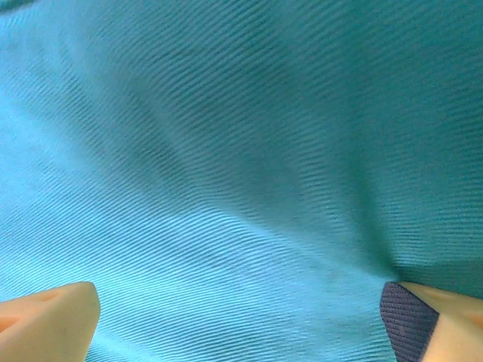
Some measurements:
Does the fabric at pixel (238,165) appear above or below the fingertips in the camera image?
above

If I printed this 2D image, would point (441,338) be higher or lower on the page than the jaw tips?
lower

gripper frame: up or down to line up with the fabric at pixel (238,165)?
up

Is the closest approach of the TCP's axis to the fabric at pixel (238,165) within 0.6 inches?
no

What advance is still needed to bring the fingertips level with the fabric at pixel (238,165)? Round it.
approximately 1 inch

